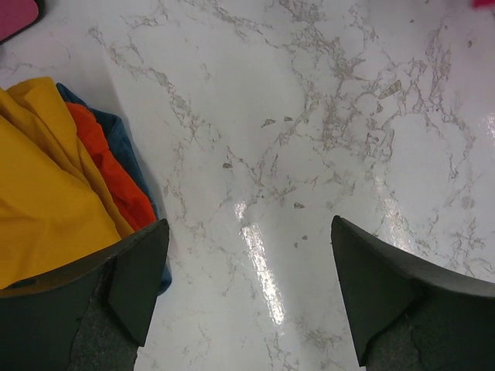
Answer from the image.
The lateral shift required before the jaws line up with the red cloth at (133, 204) is 11.3 cm to the left.
Along where the gripper points, the separation between its tips and the red cloth at (133, 204) is 9.3 cm.
